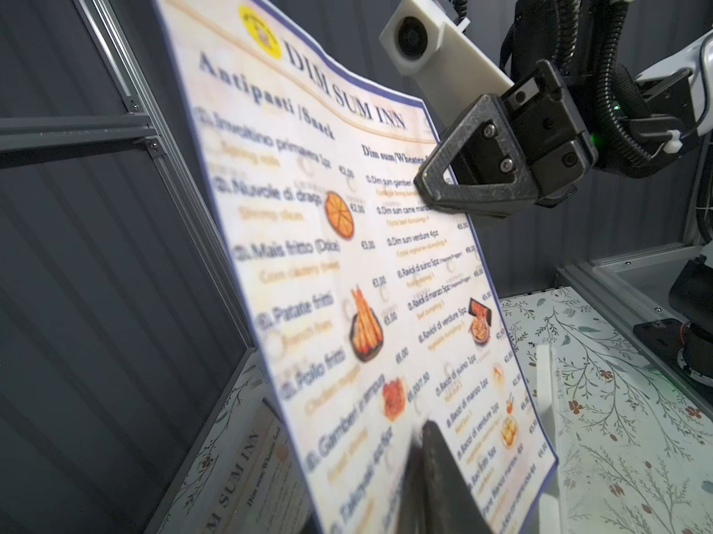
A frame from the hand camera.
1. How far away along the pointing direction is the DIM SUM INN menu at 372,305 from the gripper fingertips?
around 1.6 centimetres
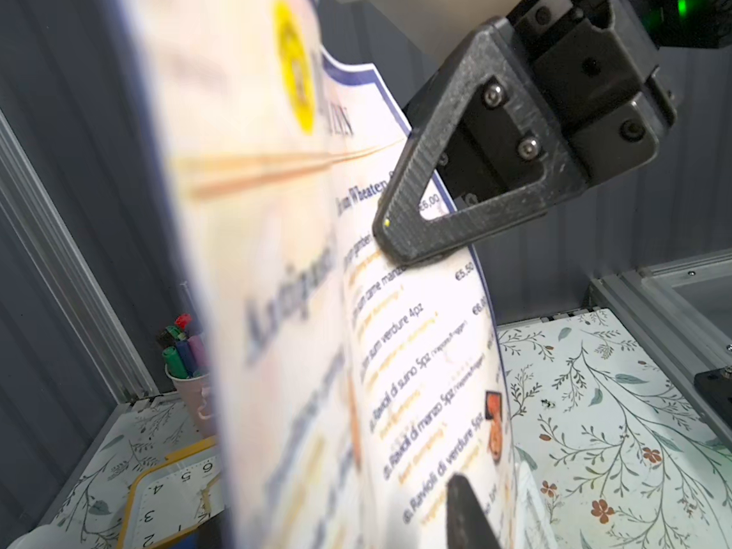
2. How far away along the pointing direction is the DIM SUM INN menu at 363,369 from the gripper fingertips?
around 1.8 centimetres
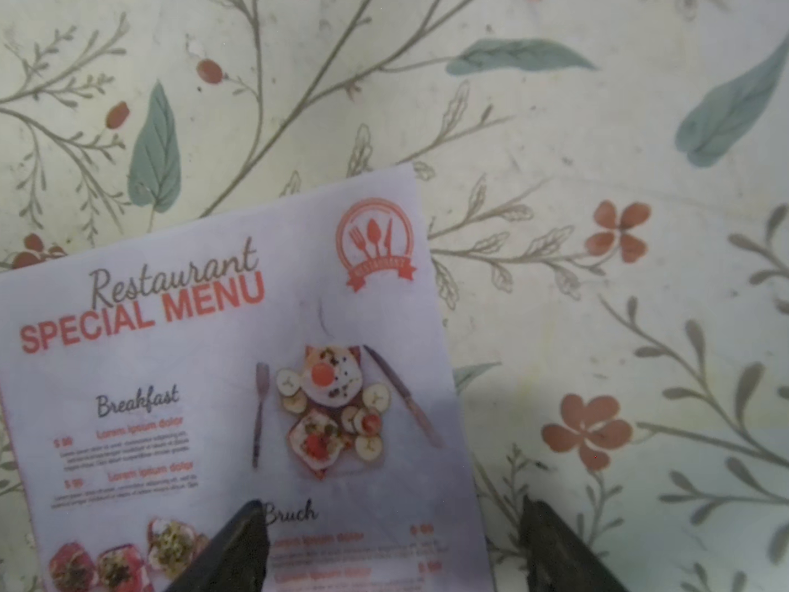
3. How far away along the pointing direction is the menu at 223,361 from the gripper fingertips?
around 2.8 centimetres
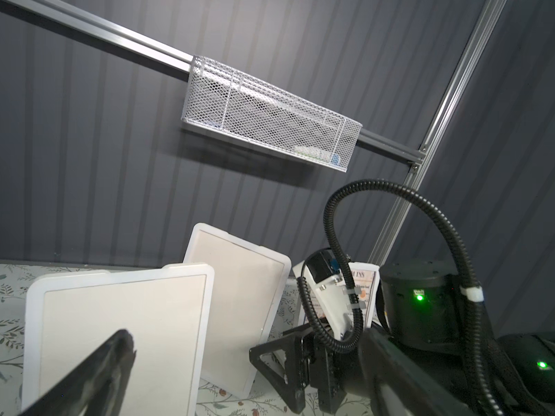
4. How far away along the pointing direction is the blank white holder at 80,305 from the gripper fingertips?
around 7.9 centimetres
